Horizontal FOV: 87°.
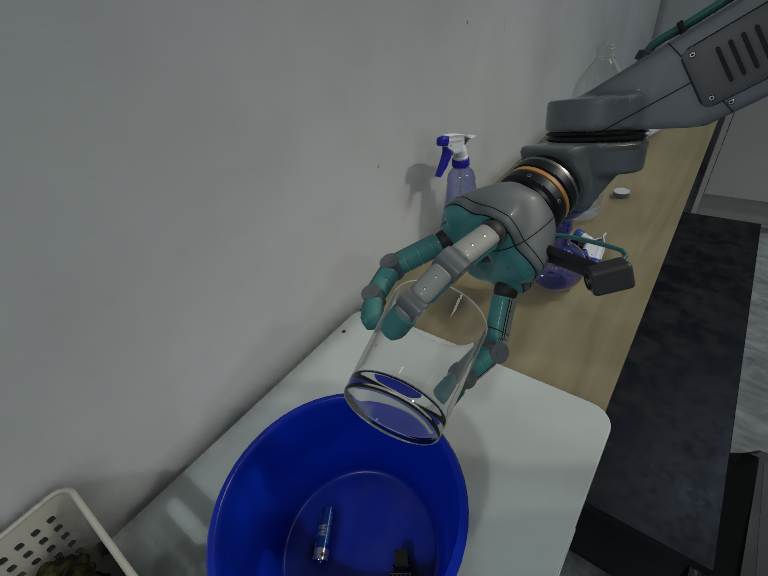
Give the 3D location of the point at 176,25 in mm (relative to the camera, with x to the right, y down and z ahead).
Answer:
(-187, -237, 362)

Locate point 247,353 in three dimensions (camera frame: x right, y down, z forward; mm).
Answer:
(-183, 88, 539)

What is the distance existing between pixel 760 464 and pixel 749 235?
2.627 ft

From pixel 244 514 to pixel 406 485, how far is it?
170 mm

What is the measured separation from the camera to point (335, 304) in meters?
0.658

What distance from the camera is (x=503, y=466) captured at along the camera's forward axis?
0.450 m

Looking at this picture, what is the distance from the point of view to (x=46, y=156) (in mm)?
317

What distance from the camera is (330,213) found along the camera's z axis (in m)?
0.587

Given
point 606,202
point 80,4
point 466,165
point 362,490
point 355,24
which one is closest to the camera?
point 80,4

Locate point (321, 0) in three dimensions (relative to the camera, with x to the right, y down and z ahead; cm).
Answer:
(-7.3, -33.8, 47.2)

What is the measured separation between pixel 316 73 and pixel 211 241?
0.801 ft

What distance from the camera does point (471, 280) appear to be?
0.731 m

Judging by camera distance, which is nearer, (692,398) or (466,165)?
(466,165)

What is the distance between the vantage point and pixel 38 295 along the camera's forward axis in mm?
339

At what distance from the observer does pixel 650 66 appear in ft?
0.984

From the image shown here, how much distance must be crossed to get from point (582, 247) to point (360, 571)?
2.130 ft

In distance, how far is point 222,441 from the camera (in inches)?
20.74

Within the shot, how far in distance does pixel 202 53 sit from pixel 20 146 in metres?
0.176

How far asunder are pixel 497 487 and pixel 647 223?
635 mm

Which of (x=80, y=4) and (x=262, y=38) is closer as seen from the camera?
(x=80, y=4)

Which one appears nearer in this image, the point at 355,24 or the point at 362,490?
the point at 362,490

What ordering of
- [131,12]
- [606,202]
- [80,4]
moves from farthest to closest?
1. [606,202]
2. [131,12]
3. [80,4]

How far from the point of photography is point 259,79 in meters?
0.440
